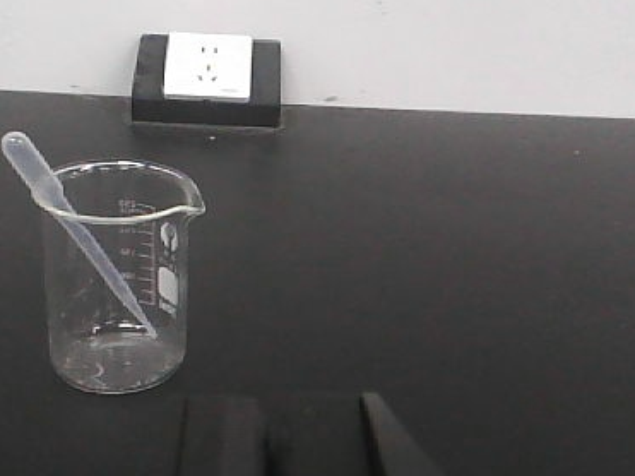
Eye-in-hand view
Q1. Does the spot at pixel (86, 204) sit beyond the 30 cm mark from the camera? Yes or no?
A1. yes

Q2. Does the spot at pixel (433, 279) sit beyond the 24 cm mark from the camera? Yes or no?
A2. yes

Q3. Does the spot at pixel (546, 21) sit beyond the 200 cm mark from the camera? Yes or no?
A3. no

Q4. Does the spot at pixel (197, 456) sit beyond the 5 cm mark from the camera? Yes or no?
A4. yes

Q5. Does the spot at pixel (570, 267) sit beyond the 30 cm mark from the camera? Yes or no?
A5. yes

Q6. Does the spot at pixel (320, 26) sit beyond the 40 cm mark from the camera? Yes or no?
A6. yes

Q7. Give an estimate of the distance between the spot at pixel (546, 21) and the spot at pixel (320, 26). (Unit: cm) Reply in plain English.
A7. Straight line: 23.7 cm.

